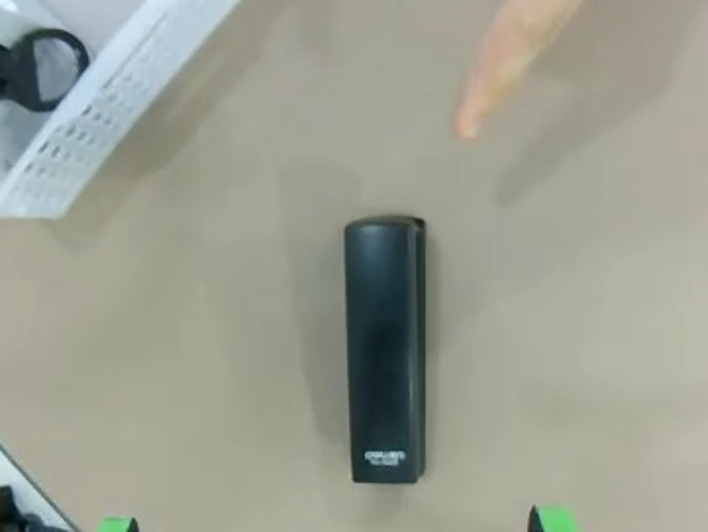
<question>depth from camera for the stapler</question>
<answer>Maybe 28.6 cm.</answer>
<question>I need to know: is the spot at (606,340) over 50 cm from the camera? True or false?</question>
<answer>false</answer>
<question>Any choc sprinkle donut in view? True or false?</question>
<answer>false</answer>
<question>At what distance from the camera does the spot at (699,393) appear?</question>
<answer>Around 30.8 cm.</answer>
